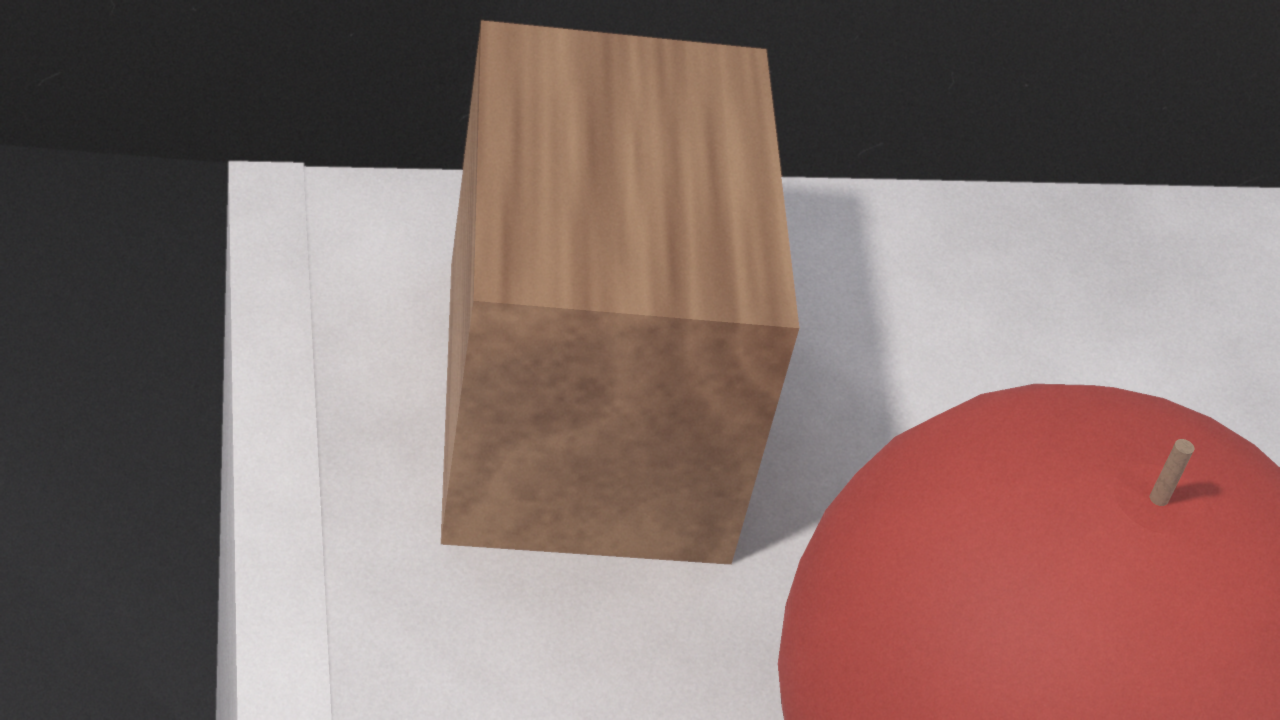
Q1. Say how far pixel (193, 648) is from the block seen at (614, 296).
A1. 0.318 meters

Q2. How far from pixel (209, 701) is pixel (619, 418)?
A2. 0.292 meters

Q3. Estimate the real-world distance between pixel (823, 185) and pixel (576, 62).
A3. 0.090 meters

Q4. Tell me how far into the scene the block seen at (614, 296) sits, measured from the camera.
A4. 0.324 meters

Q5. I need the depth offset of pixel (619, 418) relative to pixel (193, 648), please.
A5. -0.267 meters

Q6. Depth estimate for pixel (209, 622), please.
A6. 0.612 meters

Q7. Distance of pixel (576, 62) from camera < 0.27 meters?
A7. No

